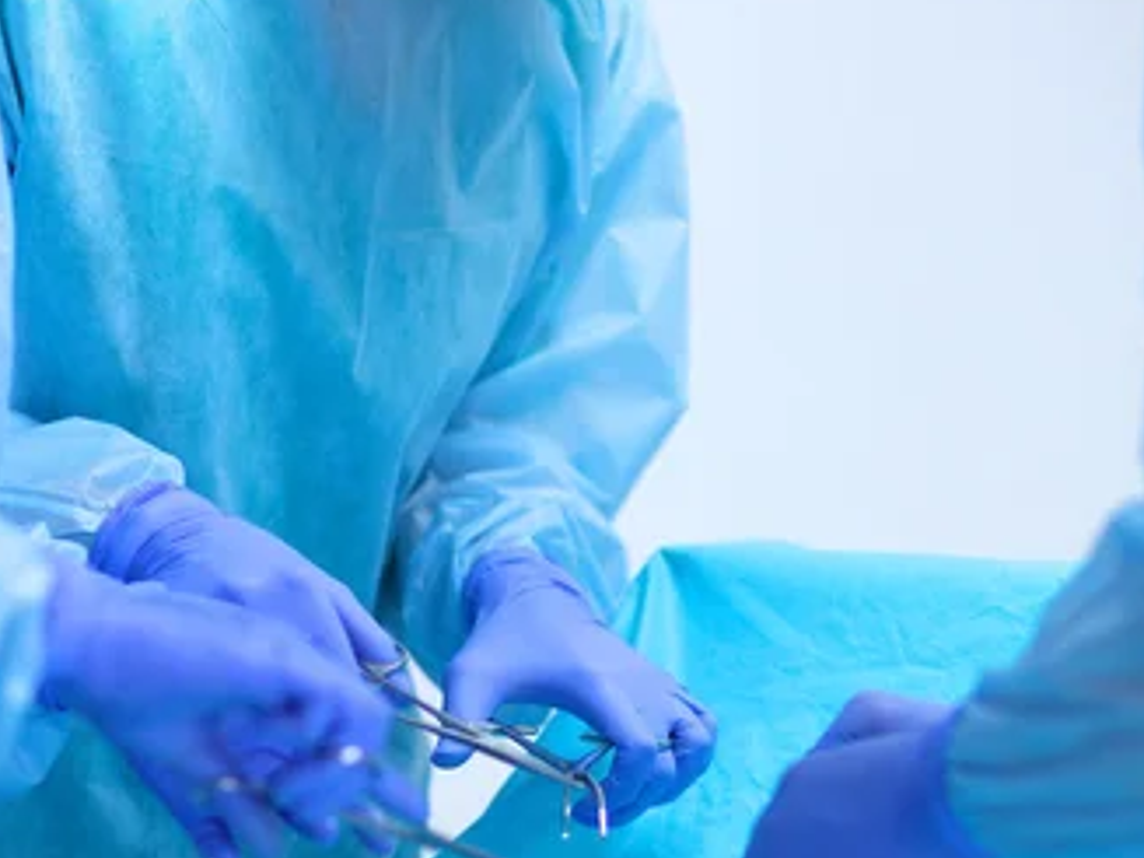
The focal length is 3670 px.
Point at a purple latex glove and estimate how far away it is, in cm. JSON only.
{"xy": [218, 712], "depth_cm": 164.1}
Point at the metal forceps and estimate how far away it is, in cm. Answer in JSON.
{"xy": [498, 744], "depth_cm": 185.6}
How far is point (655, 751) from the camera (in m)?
1.93
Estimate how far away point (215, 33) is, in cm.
199.6
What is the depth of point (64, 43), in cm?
193.8
